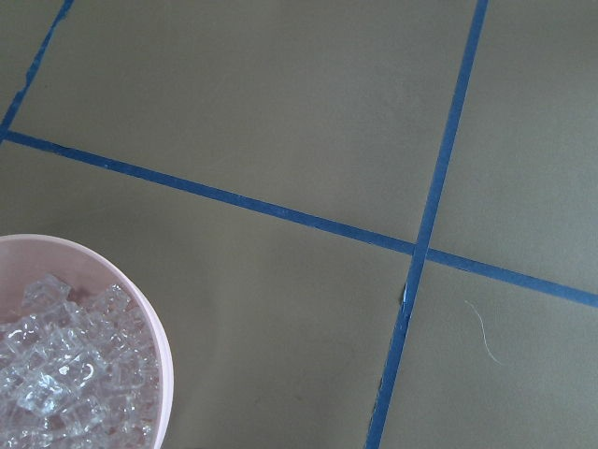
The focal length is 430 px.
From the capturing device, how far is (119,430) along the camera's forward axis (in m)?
0.297

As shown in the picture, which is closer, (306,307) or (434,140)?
(306,307)

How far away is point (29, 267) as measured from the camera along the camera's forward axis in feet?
1.028

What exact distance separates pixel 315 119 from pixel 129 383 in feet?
0.860

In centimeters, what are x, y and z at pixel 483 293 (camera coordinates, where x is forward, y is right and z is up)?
(34.7, 14.7, -5.6)

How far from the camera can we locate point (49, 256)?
0.300 m

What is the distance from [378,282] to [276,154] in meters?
0.144

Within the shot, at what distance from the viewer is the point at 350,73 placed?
1.323ft

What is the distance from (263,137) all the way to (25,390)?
265 millimetres

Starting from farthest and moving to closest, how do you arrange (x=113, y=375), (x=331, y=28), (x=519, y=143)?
1. (x=331, y=28)
2. (x=519, y=143)
3. (x=113, y=375)

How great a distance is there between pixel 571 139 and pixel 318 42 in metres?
0.244

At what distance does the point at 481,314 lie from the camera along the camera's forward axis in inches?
13.52

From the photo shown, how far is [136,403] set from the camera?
0.301 metres

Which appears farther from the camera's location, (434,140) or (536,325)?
(434,140)

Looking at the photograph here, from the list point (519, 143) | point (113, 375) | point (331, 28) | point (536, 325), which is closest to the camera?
point (113, 375)

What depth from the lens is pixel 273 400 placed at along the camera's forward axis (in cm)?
33.6

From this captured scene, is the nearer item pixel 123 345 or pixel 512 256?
pixel 123 345

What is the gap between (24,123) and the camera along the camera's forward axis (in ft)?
1.345

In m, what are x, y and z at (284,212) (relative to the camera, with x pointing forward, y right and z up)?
(0.373, -0.014, 0.009)

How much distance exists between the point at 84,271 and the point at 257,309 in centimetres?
13.3

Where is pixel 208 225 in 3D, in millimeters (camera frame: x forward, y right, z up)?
(374, -79, -2)

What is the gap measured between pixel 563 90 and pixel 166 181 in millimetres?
366

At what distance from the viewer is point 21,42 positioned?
1.422 feet
